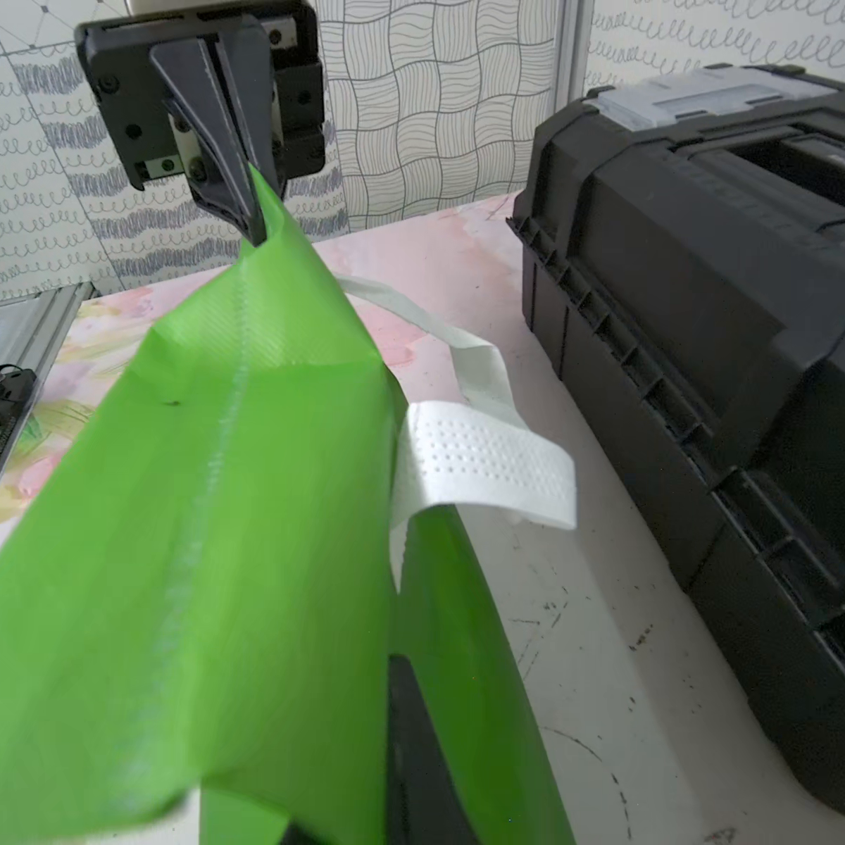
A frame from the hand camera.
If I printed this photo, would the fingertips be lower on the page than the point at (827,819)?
No.

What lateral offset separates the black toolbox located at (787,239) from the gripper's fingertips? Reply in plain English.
Laterally, the black toolbox located at (787,239) lies away from the gripper tips by 16.6 cm right.

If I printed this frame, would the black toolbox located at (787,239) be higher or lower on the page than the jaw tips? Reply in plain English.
In the frame, the black toolbox located at (787,239) appears higher than the jaw tips.

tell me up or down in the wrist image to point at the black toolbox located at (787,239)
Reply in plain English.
Judging by the wrist camera, the tool tip reaches alignment with the black toolbox located at (787,239) by moving up.

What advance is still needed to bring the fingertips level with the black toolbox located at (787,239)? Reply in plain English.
The remaining forward travel before the fingers are even with the black toolbox located at (787,239) is 13.8 cm.

